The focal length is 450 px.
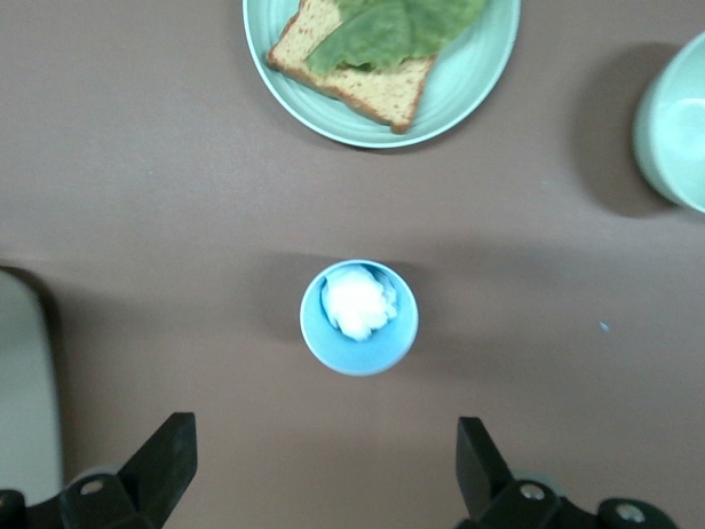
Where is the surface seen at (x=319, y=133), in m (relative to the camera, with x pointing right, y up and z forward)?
(-0.026, 0.105, 0.357)

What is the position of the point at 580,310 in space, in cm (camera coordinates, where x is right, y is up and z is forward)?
(19.3, -3.9, 37.1)

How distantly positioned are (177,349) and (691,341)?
17.34 inches

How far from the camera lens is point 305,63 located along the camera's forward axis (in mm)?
323

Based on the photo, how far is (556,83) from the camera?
0.350 meters

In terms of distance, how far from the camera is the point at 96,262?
14.59 inches

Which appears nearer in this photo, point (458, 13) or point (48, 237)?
point (458, 13)

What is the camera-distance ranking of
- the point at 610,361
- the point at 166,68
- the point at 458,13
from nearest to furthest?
the point at 458,13
the point at 166,68
the point at 610,361

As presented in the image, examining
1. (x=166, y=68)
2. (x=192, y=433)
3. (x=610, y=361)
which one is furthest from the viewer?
(x=610, y=361)

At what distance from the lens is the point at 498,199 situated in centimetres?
36.1

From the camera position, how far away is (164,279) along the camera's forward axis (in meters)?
0.372

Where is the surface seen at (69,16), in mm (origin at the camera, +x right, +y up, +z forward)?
(-220, 193, 347)

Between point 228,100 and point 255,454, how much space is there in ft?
0.988

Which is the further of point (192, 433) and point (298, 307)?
point (298, 307)

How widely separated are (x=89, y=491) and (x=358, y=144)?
27.8 centimetres

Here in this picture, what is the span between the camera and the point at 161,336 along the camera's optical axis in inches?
14.88

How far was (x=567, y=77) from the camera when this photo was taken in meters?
0.349

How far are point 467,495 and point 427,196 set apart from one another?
262mm

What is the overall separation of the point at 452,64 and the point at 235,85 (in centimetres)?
17.1

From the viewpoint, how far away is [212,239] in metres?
0.368

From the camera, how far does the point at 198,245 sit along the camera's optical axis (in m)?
0.368

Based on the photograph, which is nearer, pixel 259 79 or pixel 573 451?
pixel 259 79

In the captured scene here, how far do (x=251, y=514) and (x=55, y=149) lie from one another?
0.356m
